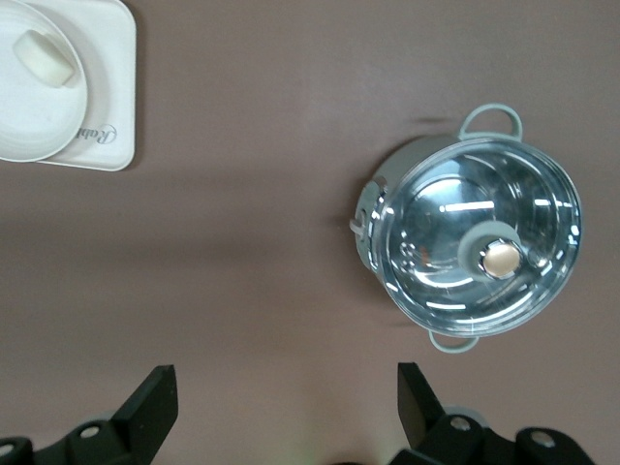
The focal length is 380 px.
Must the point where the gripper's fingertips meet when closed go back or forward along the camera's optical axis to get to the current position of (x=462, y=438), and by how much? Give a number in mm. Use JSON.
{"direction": "back", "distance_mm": 66}

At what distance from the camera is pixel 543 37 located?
495 millimetres

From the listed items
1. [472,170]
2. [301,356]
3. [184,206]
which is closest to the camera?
[472,170]

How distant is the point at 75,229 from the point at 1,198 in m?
0.109

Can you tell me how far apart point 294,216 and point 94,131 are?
30.4cm

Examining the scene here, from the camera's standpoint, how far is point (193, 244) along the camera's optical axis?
568 mm

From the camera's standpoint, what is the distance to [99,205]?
54.8 centimetres

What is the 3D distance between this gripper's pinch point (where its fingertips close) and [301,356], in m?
0.481

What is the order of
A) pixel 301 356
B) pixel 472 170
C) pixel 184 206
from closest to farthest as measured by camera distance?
pixel 472 170 → pixel 184 206 → pixel 301 356

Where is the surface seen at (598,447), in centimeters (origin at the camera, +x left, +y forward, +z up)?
(-52.2, 68.1, -38.9)

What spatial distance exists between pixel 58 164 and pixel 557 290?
2.253 feet

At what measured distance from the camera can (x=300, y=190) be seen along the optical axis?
547 mm

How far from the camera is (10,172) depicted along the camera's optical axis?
0.532 meters

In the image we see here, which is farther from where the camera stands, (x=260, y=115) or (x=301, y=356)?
(x=301, y=356)

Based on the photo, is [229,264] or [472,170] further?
[229,264]

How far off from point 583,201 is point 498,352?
0.273 meters

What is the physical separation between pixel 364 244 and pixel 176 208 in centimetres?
28.2

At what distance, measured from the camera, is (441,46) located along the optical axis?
0.496 m

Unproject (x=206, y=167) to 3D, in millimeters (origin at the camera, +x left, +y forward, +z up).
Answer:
(151, 536, 96)

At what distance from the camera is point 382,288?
0.592 metres

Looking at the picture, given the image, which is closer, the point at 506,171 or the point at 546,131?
the point at 506,171

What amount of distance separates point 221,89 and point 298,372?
45.9 centimetres

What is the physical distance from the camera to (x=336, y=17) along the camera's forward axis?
0.485 m

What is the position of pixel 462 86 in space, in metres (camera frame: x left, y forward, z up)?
(-0.206, 0.511, 0.202)

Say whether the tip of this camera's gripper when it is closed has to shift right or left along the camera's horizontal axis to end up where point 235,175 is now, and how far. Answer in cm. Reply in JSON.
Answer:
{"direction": "left", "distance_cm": 9.9}

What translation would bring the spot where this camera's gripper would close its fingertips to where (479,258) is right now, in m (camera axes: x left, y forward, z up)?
(-0.183, 0.223, 0.035)

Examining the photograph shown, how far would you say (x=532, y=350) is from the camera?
2.051 ft
